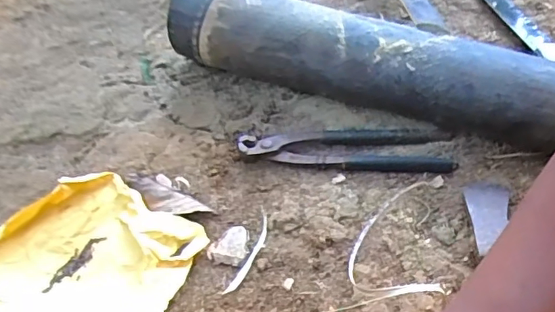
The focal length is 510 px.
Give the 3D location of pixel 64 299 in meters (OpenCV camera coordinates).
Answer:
(-0.175, 0.123, 0.469)

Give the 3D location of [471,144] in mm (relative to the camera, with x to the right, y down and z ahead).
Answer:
(210, -13, 528)

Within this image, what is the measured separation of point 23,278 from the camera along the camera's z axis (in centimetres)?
48.1

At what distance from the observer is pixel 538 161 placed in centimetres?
50.4

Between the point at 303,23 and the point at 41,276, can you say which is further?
the point at 303,23

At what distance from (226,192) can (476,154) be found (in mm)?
263

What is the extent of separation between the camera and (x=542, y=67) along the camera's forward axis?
46.3 centimetres

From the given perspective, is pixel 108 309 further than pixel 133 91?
No

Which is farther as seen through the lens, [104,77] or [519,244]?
[104,77]

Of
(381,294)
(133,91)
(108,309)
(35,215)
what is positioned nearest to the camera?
(381,294)

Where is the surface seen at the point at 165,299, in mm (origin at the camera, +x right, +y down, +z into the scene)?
(-90, 121, 447)

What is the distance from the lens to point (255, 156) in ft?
1.719

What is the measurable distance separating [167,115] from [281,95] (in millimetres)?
124

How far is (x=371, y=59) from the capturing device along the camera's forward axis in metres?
0.508

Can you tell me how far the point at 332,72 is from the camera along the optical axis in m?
0.528

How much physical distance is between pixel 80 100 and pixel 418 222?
15.14 inches

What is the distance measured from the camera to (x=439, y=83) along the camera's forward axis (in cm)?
48.7

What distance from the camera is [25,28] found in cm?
71.5

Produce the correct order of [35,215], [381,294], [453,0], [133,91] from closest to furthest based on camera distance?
[381,294] < [35,215] < [133,91] < [453,0]

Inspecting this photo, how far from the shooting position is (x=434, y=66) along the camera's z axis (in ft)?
1.605

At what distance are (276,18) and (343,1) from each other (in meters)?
0.219

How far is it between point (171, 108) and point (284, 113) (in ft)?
0.398

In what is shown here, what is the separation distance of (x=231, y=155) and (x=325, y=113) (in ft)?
0.372
